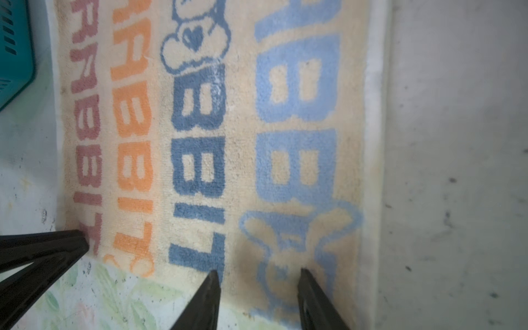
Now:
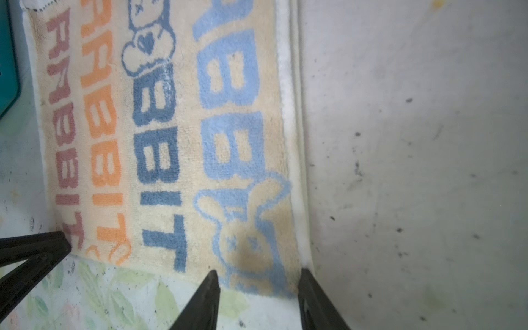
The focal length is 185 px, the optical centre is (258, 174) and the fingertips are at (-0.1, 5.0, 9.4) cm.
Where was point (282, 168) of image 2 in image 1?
[357, 197]
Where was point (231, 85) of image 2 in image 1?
[299, 97]
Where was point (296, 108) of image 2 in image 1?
[382, 130]
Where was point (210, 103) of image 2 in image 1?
[270, 115]
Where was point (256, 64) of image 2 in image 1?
[337, 75]
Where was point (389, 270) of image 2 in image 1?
out of view
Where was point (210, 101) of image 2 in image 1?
[269, 113]
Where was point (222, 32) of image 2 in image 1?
[298, 36]
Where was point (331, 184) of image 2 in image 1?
[410, 231]
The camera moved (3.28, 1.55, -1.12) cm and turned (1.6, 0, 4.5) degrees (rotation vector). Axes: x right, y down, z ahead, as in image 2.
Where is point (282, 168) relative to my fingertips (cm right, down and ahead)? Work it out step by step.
Same point in image 1: (357, 197)
Lens distortion: small
Corrected for the turn = (357, 197) rotated by (-1.6, 0, -4.5) degrees = (359, 194)
Parallax in x = 359 − 282 = 77 px
Pixels from centre = 359 − 258 = 101 px
Depth = (focal length × move right − pixels from centre × move ahead) ÷ parallax = (185 × 3.28 − 101 × (-1.12)) ÷ 77 = (606.8 − (-113.12)) ÷ 77 = 719.92 ÷ 77 = 9.3 cm
Right of the camera = (x − centre x) × depth ÷ focal length = (282 − 258) × 9.3 ÷ 185 = 1.2 cm
Down from the camera = (y − centre y) × depth ÷ focal length = (168 − 174) × 9.3 ÷ 185 = -0.3 cm
Offset = (right, down, depth) − fingertips = (1.2, -0.3, 9.3) − (-0.1, 5.0, 9.4) = (1.3, -5.3, -0.1) cm
Between the fingers? no
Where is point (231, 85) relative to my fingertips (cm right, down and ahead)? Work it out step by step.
Same point in image 1: (299, 97)
Lens distortion: small
Corrected for the turn = (299, 97) rotated by (-1.6, 0, -4.5) degrees = (293, 100)
Parallax in x = 293 − 231 = 62 px
Pixels from centre = 293 − 258 = 35 px
Depth = (focal length × move right − pixels from centre × move ahead) ÷ parallax = (185 × 3.28 − 35 × (-1.12)) ÷ 62 = (606.8 − (-39.2)) ÷ 62 = 646 ÷ 62 = 10.4 cm
Right of the camera ≈ -1.5 cm
Down from the camera ≈ -4.7 cm
Offset = (right, down, depth) − fingertips = (-1.5, -4.7, 10.4) − (-0.1, 5.0, 9.4) = (-1.4, -9.7, 1.0) cm
Between the fingers? no
